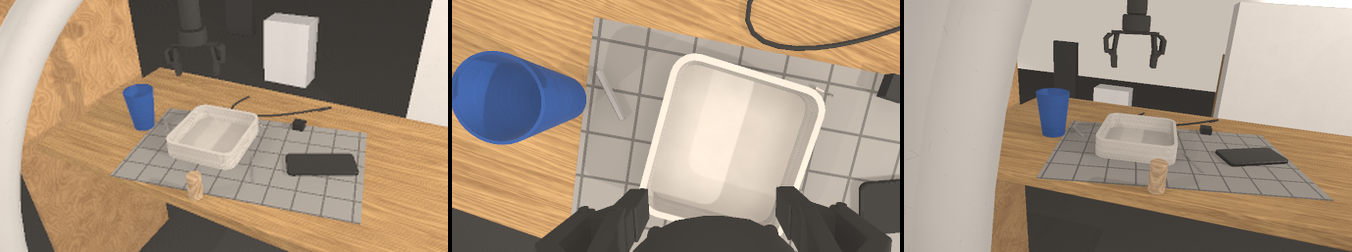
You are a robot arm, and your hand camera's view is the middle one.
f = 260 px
Sideways move to line up with the block, please.
0.217m right
What's the fingertip-to-target distance if the target is the cup?
roughly 0.248m
Please tell me if, in the camera image, the end effector must shift up or down to be aimed at the block.
up
